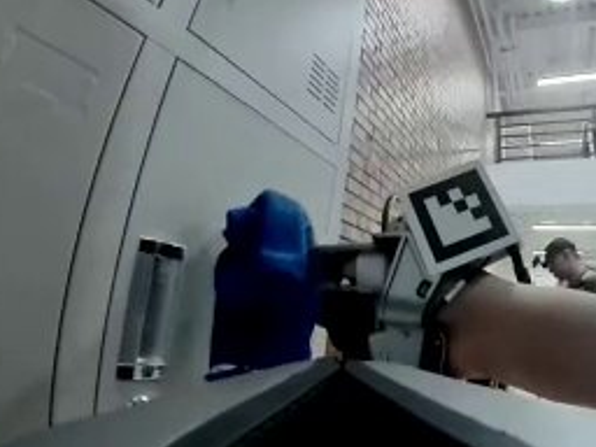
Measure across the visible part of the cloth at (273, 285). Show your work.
True size ≈ 7.9 cm
Endpoints: (214, 282), (318, 288)
Apparent size = √((318 - 214)² + (288 - 282)²) = 104 px
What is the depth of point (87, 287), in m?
0.195
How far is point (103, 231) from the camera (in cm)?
20.8
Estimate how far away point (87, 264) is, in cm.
19.7
